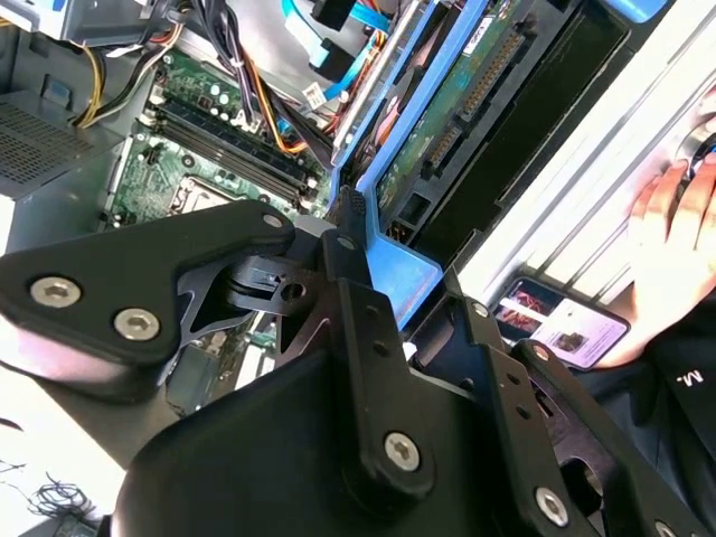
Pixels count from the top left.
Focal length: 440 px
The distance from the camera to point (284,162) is 15.3in.
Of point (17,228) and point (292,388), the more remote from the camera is point (17,228).
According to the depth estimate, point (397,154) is 6.1in from the camera.
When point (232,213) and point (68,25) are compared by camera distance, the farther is point (68,25).
